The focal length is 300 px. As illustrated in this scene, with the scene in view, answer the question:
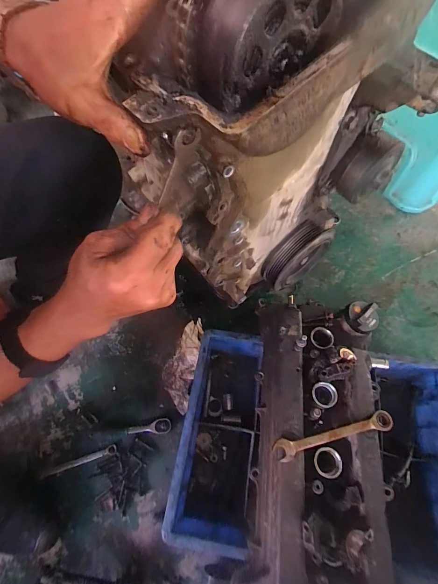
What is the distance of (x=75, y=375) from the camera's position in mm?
603

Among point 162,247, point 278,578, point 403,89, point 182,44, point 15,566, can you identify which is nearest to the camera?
point 182,44

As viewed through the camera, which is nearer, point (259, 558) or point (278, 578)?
point (278, 578)

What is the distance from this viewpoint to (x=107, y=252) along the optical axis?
0.220m

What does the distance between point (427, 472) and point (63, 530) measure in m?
0.610

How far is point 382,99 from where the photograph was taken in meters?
0.281

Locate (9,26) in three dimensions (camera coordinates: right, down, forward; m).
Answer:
(-0.136, -0.173, 0.193)

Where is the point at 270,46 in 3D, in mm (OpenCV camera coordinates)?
(27, -132, 159)

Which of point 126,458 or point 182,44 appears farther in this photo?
point 126,458

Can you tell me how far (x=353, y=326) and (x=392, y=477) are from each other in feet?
0.743

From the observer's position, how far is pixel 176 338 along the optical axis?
2.096 feet

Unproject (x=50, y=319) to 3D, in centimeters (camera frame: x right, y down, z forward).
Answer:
(-14.7, 2.4, 25.8)

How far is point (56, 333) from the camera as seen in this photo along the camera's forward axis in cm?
26.1

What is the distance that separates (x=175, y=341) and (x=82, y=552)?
0.371 meters

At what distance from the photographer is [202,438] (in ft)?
1.756

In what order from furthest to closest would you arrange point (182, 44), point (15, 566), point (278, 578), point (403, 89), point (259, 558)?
point (15, 566), point (259, 558), point (278, 578), point (403, 89), point (182, 44)

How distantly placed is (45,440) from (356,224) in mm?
857

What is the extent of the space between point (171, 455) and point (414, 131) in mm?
884

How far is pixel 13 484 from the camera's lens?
51.1cm

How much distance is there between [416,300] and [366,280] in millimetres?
121

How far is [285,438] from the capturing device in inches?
15.31

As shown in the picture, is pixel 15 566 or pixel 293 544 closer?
pixel 293 544

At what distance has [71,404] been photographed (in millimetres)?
580
